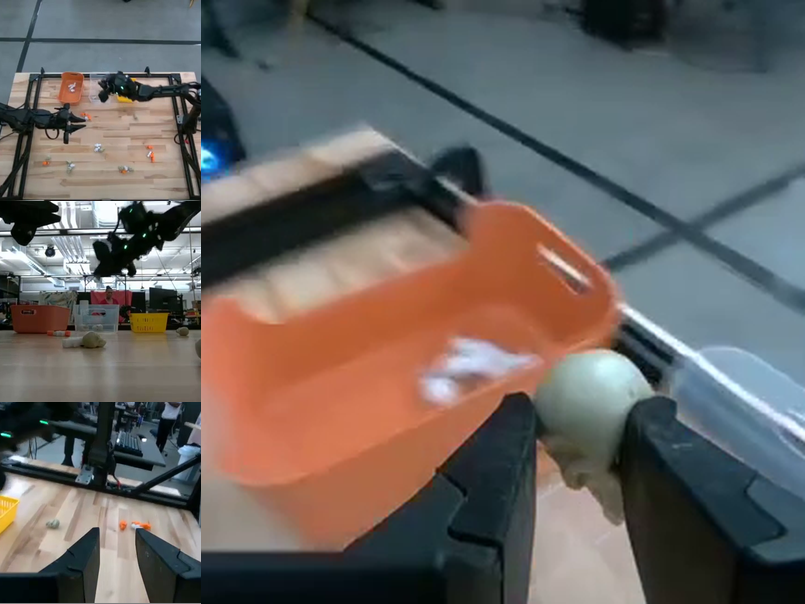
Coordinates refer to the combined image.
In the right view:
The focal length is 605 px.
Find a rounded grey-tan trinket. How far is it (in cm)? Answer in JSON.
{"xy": [593, 408], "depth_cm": 10.4}
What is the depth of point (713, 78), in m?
2.947
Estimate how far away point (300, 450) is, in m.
0.337
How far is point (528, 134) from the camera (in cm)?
258.0
